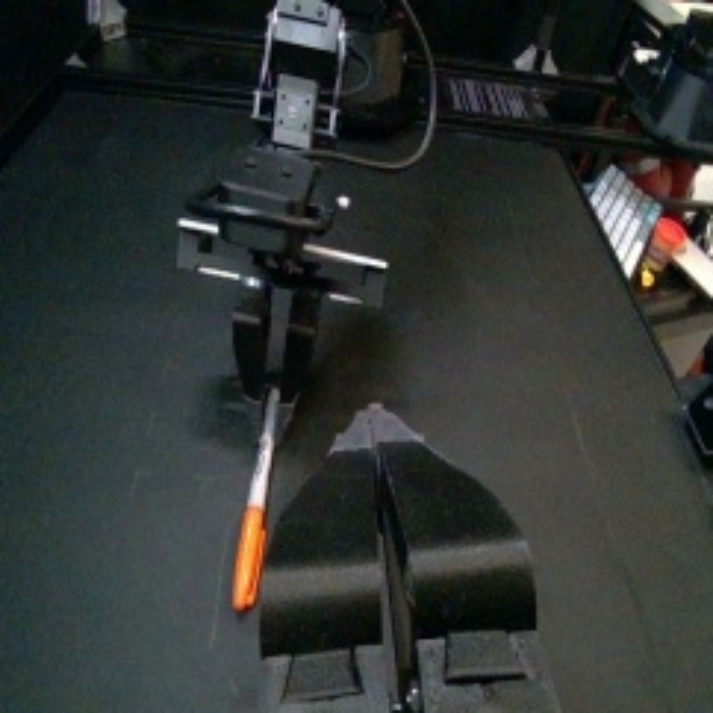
Operator: Distance of the surface at <575, 682> from the lens? Reply in plain English.
Robot: The distance between the lens and the surface at <575, 682> is 11.3in.
Operator: Looking at this photo, what's the depth of the spot at <246, 561>? Reply in plain English.
Robot: From where the picture was taken, the spot at <246, 561> is about 11.8in away.
Operator: Would you say the surface at <234, 605> sits under 5in away from the camera? (Y/N)
Robot: N
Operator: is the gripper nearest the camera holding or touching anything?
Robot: no, its fingers are closed together and don't seem to be holding anything.
Operator: Determine whether the surface at <201, 278> or the surface at <528, 48> is closer to the camera. Reply in plain English.
Robot: Looking at the surface at <201, 278> and the surface at <528, 48>, the camera sits closer to the surface at <201, 278>.
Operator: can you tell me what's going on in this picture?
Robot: two robot grippers are over a dark tabletop, with the far one at the end of a marker that has an orange cap, and some clutter off to the right.
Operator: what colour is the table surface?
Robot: black or very dark grey
